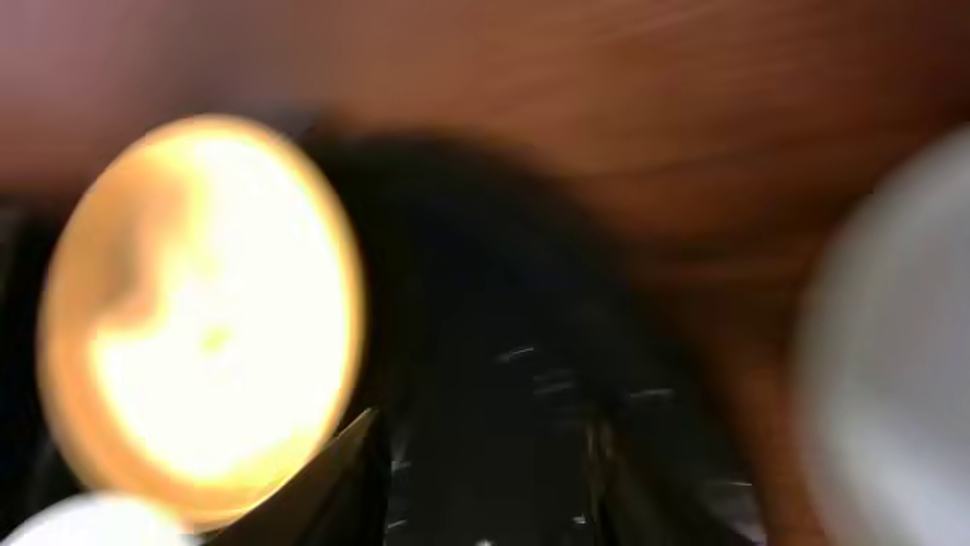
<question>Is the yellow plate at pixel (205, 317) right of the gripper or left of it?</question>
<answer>left</answer>
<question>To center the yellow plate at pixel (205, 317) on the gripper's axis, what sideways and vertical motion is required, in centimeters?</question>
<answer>left by 14.4, down by 5.7</answer>
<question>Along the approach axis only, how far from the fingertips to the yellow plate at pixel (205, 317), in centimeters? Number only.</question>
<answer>14.9</answer>
